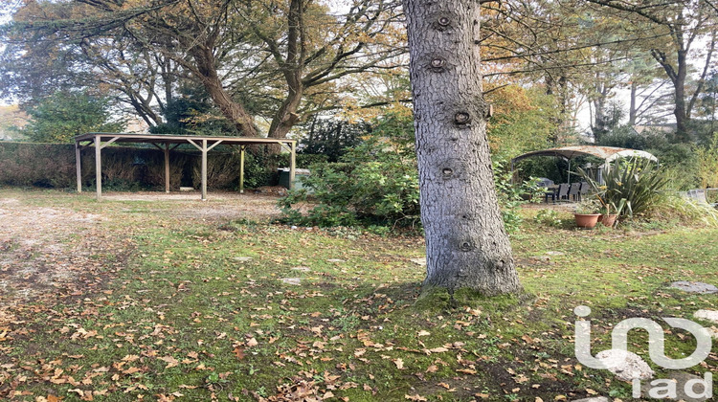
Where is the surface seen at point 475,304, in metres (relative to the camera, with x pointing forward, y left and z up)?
(2.73, -0.74, -0.66)

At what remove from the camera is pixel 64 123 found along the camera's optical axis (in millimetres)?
15766

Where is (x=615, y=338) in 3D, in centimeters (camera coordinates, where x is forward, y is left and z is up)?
(243, -145, -78)

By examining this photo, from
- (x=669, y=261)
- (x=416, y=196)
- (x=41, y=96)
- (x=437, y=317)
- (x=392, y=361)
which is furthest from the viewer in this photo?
(x=41, y=96)

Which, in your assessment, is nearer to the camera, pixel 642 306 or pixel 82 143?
pixel 642 306

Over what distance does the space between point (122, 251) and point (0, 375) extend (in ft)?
10.6

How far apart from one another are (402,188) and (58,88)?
1681 cm

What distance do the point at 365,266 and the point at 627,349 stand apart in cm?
277

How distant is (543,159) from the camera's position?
1797cm

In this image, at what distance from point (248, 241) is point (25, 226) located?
385cm

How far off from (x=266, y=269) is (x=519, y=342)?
272cm

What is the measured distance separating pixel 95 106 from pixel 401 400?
18.8m

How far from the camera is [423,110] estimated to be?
285cm

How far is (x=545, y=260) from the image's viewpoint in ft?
16.4

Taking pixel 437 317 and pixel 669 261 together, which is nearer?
pixel 437 317

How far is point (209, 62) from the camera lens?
575 inches

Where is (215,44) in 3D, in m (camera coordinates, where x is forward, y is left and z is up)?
(14.67, 4.88, 5.34)

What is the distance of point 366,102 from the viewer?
695 inches

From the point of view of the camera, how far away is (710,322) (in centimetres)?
265

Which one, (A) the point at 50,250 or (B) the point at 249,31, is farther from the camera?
(B) the point at 249,31

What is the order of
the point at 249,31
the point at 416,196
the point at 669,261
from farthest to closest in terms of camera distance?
the point at 249,31, the point at 416,196, the point at 669,261

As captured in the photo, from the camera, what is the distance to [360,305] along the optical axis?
3.16 m

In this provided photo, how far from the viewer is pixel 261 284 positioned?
382cm
